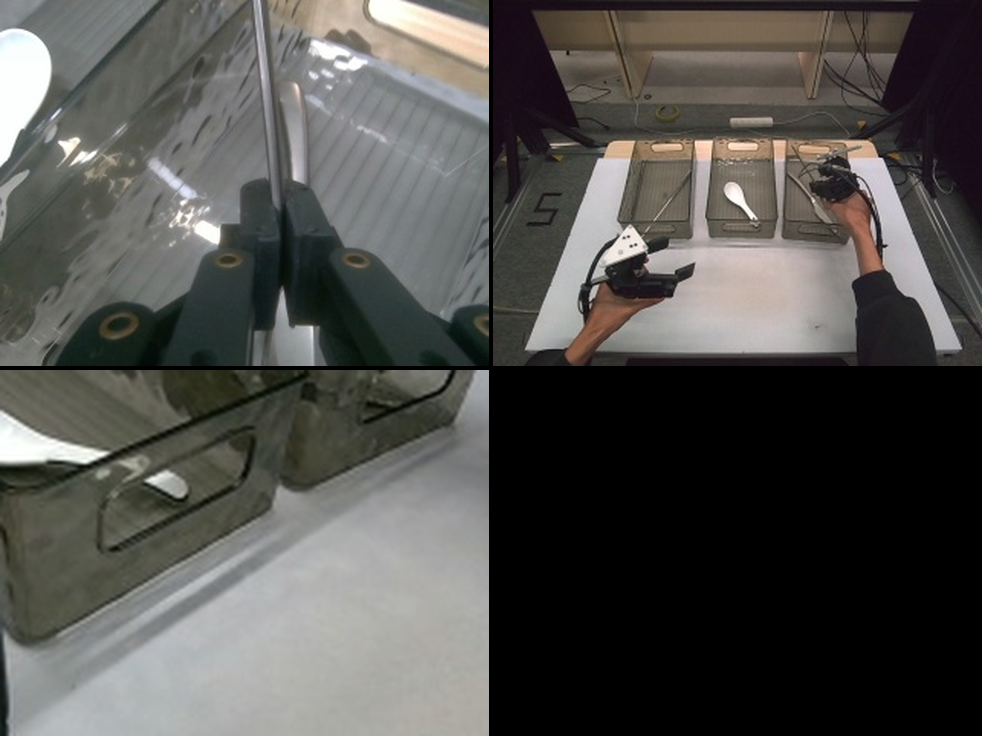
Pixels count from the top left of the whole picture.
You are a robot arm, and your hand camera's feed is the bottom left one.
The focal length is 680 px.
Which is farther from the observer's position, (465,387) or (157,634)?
(465,387)

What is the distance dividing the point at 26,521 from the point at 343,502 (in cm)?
18.8

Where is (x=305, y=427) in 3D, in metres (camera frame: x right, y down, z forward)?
(0.029, -0.061, 0.336)

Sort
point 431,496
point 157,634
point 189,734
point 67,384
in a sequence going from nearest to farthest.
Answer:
point 189,734, point 157,634, point 431,496, point 67,384

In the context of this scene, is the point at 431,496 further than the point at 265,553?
Yes

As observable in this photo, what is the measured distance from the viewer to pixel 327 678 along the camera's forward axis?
27.0 centimetres

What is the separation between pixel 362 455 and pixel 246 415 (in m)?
0.12

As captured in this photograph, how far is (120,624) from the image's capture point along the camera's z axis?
0.896 feet

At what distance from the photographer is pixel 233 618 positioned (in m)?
0.29

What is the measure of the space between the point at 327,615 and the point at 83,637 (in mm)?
104

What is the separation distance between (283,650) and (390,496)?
132 millimetres

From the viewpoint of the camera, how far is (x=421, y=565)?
13.03 inches

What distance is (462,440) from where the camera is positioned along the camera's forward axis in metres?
0.43

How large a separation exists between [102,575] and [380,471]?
7.46 inches

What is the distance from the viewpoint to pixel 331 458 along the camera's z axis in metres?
0.36

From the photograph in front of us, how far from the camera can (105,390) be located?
405 millimetres

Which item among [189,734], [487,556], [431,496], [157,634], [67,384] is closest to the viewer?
[189,734]

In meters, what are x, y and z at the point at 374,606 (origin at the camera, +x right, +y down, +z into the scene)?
(0.057, 0.024, 0.305)

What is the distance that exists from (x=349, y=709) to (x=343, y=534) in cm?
10.6

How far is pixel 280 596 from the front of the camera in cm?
30.0

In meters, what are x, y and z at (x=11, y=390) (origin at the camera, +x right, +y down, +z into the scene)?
(-0.137, -0.095, 0.391)

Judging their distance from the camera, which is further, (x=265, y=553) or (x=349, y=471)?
(x=349, y=471)

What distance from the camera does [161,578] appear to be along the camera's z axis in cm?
29.7
